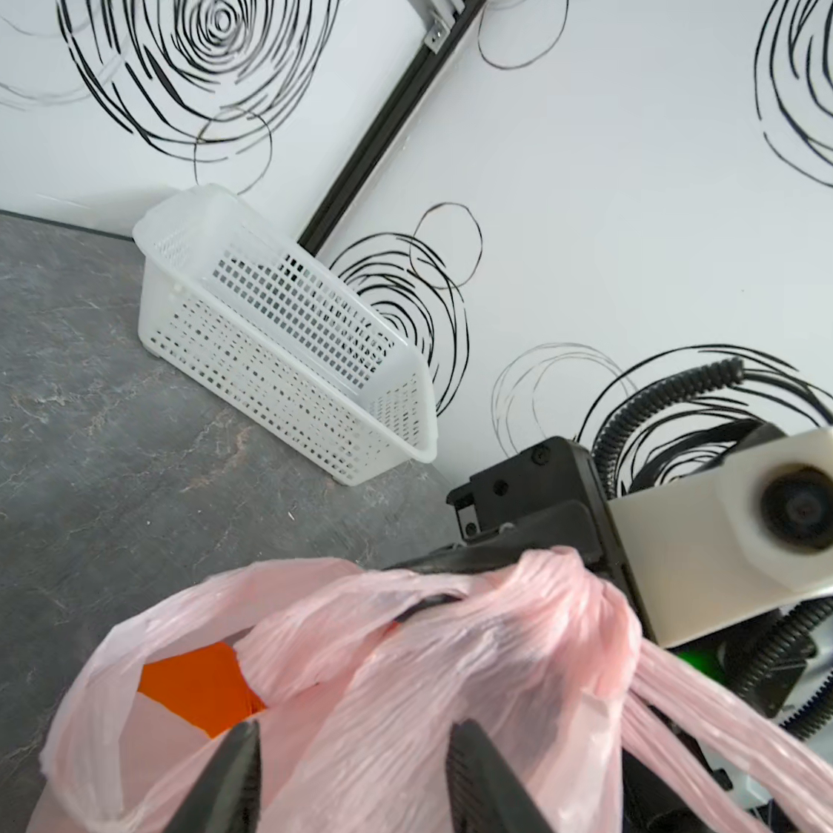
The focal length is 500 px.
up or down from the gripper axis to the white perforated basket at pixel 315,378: down
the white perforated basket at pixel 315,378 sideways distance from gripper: left 3.4 cm
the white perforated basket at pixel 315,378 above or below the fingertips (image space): above
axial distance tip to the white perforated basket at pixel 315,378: 38.2 cm
